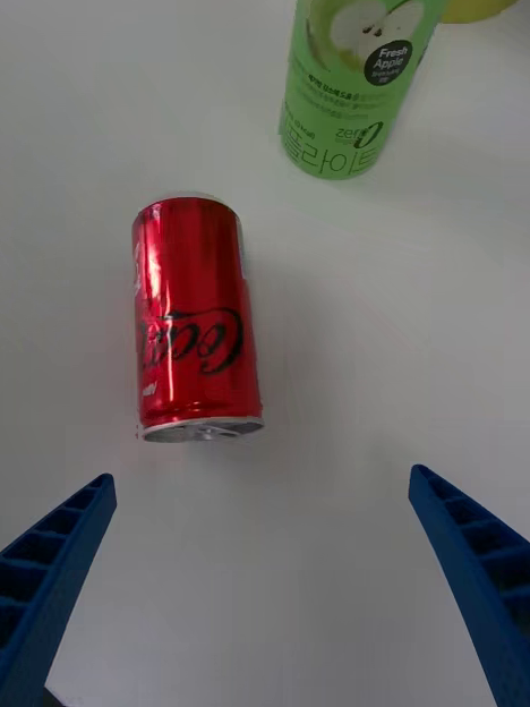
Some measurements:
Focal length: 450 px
1. distance camera point <31, 135>
In m, please.
0.26
2. Could you estimate how far point <483, 537> is from the camera in m?
0.12
3. i need the depth for point <372, 365>
In m, please.
0.23
4. the depth at point <164, 48> in m?
0.29
5. So how far away from us is point <160, 313> in this picture in m?
0.18
6. how far apart point <164, 48> and point <372, 365>
In m, please.
0.25
7. is the camera less than 0.3 meters away from point <387, 563>
yes
